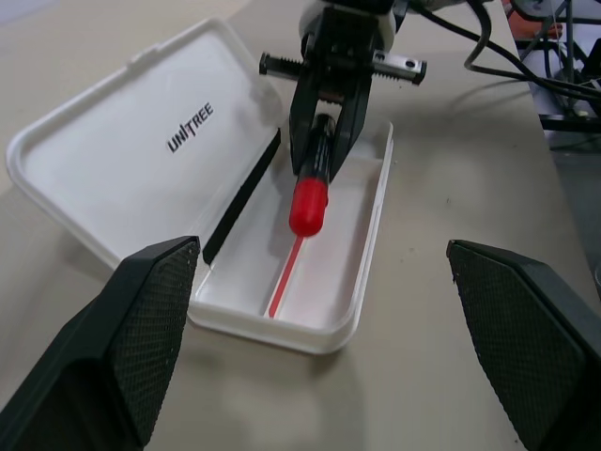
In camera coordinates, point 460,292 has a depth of 9.9 centimetres.
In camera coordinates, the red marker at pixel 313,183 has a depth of 20.1 centimetres.
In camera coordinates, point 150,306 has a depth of 7.1 centimetres.
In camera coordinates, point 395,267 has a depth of 20.4 centimetres.
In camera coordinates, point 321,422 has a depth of 15.6 centimetres.
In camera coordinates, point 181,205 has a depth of 19.7 centimetres.
